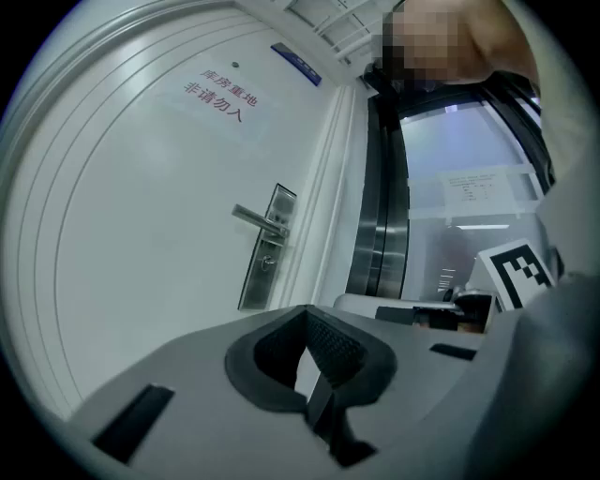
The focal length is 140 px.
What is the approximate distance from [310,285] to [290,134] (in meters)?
0.454

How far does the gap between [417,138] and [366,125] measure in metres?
0.335

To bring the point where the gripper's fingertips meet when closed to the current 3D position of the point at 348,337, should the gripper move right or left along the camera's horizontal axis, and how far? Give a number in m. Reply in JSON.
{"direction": "right", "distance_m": 0.017}

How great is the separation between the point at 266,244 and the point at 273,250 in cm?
2.5

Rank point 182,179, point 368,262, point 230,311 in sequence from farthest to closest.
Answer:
point 368,262 → point 230,311 → point 182,179

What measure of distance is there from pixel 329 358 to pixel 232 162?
1.216 ft

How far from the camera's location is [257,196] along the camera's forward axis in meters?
0.326

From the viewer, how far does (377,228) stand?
551 mm

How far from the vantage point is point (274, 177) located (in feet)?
1.157

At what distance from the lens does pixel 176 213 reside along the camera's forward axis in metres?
0.217

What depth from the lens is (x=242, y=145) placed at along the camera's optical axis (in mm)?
292

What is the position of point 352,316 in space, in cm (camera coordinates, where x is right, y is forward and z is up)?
(3.6, 8.8, -5.4)

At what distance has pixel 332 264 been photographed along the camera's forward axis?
18.04 inches

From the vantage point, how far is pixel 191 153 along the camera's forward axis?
22.3 cm

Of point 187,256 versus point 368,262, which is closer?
point 187,256

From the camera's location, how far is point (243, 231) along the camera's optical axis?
0.307m

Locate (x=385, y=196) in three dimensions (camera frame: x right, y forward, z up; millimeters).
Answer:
(405, 604, 206)

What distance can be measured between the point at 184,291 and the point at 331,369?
29.5 centimetres

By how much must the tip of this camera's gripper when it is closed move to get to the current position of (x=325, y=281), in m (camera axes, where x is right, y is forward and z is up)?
(0.071, 0.329, -0.083)

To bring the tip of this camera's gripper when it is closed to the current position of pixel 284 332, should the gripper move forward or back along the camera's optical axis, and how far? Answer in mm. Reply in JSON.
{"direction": "back", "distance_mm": 30}

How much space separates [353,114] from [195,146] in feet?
2.522

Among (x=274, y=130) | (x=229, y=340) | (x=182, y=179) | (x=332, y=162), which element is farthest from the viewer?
(x=332, y=162)

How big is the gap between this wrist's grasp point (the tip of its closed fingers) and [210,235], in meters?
0.254

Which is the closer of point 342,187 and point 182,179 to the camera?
point 182,179

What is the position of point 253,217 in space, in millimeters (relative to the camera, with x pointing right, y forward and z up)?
(-88, 253, 42)

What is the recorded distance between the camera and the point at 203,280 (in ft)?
0.827

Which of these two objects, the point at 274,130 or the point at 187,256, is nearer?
the point at 187,256
